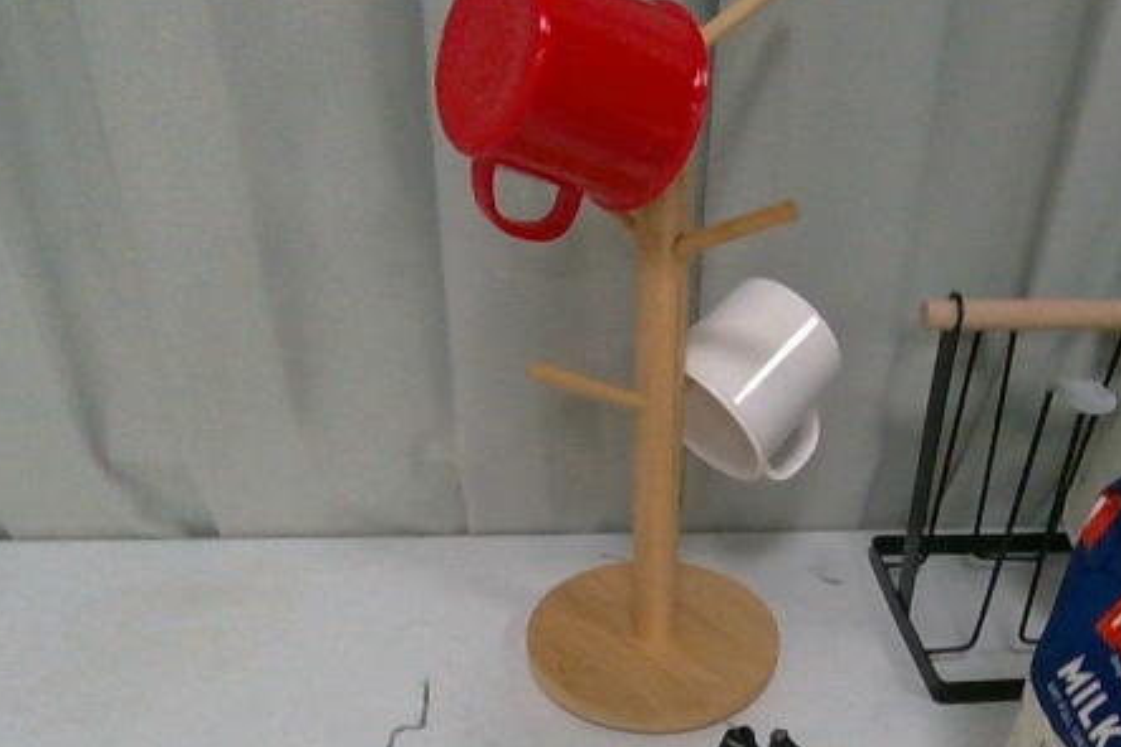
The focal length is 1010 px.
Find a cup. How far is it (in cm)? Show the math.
Position in the image: (571, 82)
Edge pixels: (438, 65), (691, 152)
Size in pixels = √((691 - 438)² + (152 - 65)²) = 268 px
Real size ≈ 9.0 cm
Depth = focal length × real size / size in pixels = 1010 × 9.0 / 268 = 33.9 cm
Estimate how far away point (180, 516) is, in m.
0.577
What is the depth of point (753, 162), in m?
0.457
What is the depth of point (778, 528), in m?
0.605
